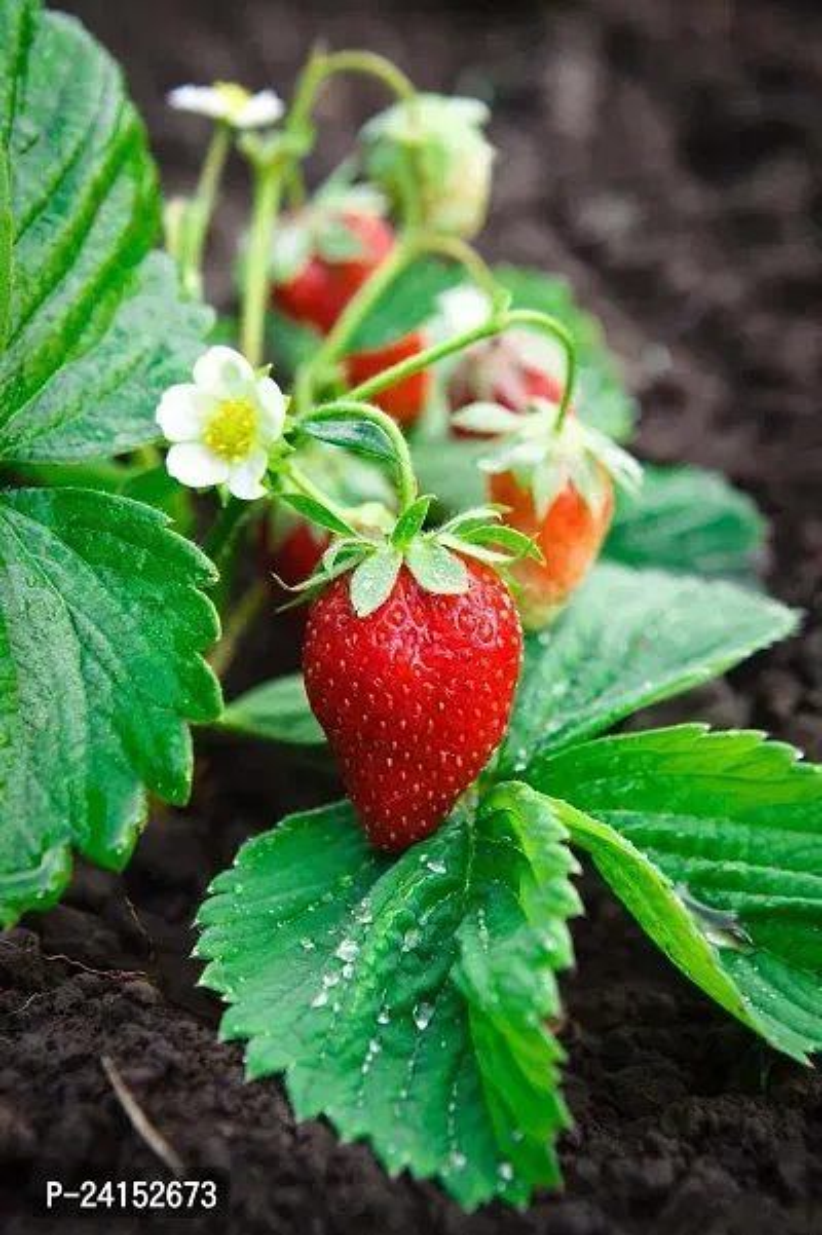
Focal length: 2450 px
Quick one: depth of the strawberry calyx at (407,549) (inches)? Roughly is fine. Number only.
13
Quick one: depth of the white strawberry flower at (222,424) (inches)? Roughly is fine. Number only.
13
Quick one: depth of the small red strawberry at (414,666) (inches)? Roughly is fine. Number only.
12
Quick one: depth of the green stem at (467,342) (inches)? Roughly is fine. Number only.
13
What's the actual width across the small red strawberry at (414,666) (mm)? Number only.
28
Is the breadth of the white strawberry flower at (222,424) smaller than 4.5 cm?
yes
